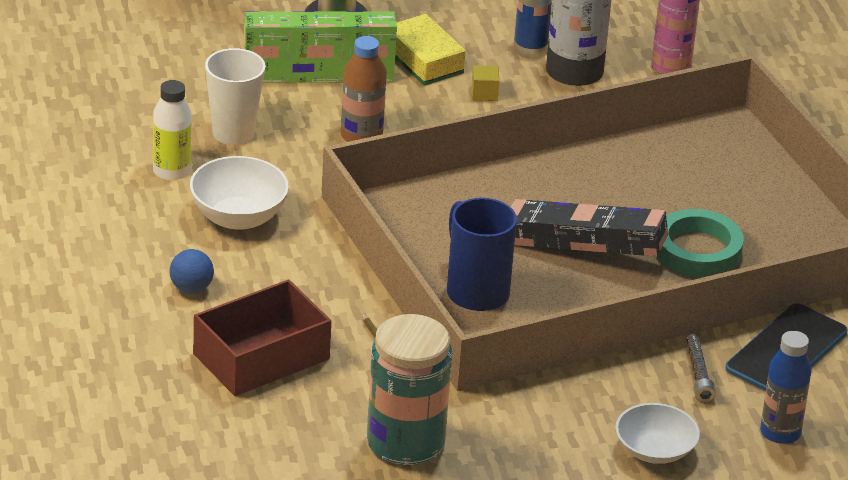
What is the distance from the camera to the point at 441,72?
4.326 metres

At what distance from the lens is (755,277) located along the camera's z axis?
3934 mm

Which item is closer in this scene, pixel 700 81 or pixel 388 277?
pixel 388 277

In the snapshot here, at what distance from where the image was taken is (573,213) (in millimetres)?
4026

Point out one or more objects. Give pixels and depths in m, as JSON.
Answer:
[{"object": "phone", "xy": [769, 342], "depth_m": 3.924}, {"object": "sponge", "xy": [428, 50], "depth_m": 4.321}]

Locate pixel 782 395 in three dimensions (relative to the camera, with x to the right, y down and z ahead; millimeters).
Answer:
(402, 175, 3751)

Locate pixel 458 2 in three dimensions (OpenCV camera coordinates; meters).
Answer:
(0.046, -0.319, 4.485)

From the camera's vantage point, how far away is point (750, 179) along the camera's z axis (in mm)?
4193

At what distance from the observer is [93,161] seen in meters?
4.150

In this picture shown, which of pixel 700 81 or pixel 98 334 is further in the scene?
pixel 700 81

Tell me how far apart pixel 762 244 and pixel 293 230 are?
57.3 cm

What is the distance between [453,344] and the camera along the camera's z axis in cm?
381.4

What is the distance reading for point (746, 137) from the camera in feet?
13.995

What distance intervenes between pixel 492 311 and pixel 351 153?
11.41 inches

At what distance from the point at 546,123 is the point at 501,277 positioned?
1.092ft

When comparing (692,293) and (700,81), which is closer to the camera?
(692,293)

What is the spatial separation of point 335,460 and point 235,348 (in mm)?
222

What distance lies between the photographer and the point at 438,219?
161.00 inches
